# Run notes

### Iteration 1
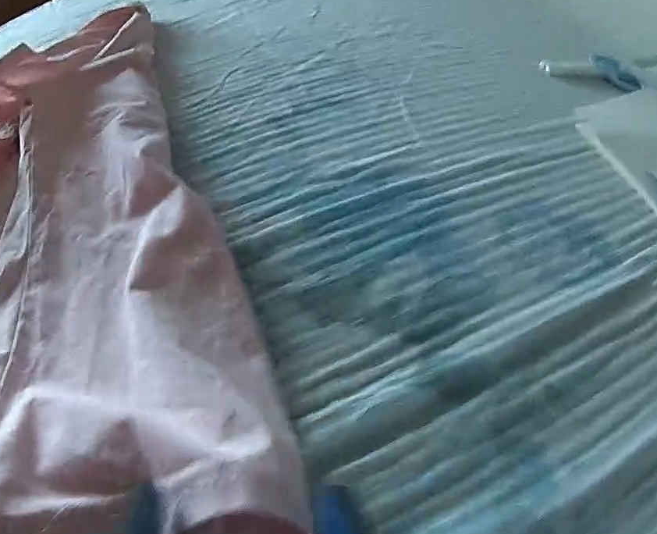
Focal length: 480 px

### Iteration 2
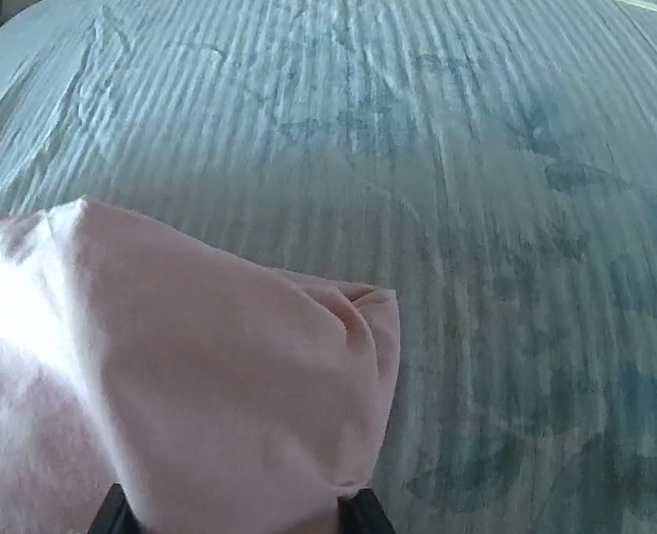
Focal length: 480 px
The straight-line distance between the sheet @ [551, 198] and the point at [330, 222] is 3.2 inches.
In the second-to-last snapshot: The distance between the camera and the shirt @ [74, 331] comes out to 6.7 inches.
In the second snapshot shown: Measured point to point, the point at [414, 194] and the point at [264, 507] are 4.6 inches apart.
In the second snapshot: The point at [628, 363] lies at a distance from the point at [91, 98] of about 11.5 inches.
